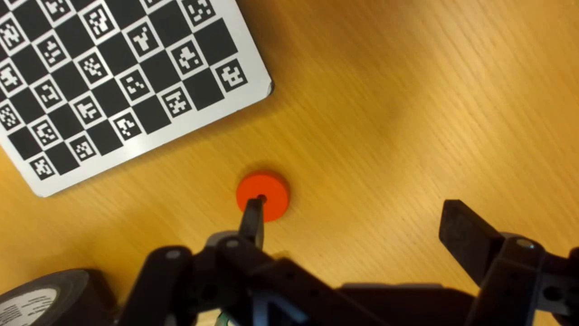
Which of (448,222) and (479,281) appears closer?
(479,281)

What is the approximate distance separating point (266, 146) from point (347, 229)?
8.4 cm

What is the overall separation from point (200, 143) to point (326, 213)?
0.333 ft

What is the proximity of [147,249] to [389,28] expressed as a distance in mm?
236

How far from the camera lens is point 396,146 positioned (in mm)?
218

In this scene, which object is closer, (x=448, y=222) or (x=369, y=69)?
(x=448, y=222)

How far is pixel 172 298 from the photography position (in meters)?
0.088

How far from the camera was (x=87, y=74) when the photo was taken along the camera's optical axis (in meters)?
0.209

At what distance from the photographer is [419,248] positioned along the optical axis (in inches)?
9.41

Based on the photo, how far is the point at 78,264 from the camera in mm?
273

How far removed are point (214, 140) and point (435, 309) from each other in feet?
0.580

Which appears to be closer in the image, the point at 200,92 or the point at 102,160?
the point at 200,92

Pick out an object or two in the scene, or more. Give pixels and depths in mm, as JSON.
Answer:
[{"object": "checkered board", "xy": [135, 68], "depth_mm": 203}, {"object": "orange disc", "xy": [270, 188], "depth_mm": 225}, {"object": "black tape roll", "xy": [86, 294], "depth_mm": 233}]

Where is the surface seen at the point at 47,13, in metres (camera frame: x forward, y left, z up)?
(0.200, 0.146, 0.091)

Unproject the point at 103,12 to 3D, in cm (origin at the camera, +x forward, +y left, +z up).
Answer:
(19.4, 11.0, 8.9)

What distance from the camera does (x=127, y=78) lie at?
206 mm

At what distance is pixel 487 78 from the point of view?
7.85 inches

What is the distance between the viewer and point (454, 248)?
147 millimetres
